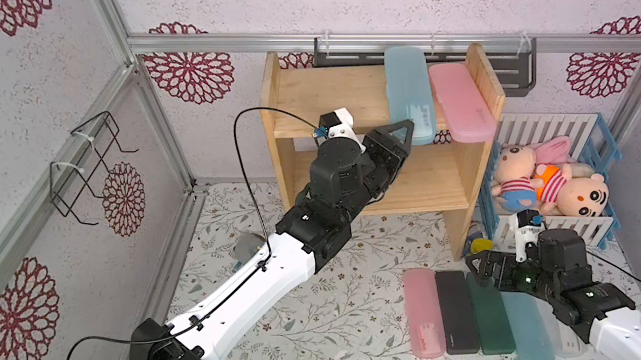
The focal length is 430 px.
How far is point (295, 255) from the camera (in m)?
0.528
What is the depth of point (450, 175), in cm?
95.8
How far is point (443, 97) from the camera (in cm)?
75.6
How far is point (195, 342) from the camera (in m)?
0.443
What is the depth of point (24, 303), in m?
0.695
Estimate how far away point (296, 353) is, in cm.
90.8
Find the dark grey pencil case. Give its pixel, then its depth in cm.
(461, 319), 94.3 cm
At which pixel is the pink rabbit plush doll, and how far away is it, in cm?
(515, 189), 105.9 cm
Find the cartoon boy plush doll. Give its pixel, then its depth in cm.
(557, 191), 105.5 cm
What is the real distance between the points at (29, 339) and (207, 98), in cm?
64.4
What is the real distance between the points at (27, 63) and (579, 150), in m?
1.246
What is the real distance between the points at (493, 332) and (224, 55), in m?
0.877
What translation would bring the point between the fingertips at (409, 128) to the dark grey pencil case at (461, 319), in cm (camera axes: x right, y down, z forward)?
13.6, 37.2, 23.7
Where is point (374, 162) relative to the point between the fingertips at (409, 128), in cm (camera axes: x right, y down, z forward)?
-5.9, 6.7, -7.7
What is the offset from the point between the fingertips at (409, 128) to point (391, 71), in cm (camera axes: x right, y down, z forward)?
-2.4, -13.1, 10.4
